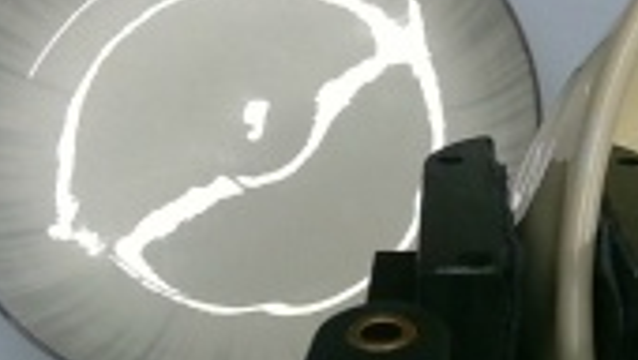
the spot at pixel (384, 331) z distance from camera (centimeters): 8
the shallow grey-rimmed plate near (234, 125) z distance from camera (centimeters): 29
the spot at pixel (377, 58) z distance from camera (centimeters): 29
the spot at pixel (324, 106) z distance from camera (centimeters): 28
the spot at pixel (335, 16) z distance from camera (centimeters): 29
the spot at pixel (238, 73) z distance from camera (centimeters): 29
